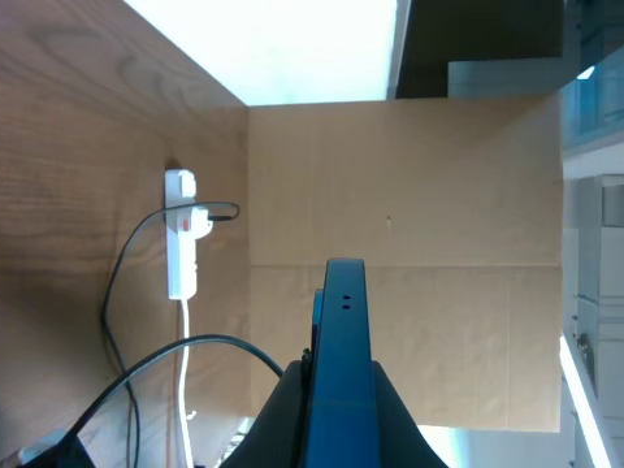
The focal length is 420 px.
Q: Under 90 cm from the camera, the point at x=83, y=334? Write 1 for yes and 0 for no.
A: 1
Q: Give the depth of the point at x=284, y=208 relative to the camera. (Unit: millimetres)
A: 1081 mm
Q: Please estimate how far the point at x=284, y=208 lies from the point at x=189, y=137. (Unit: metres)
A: 0.367 m
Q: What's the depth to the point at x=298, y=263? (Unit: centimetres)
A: 107.8 cm
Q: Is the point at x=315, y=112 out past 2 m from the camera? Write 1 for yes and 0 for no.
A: 0
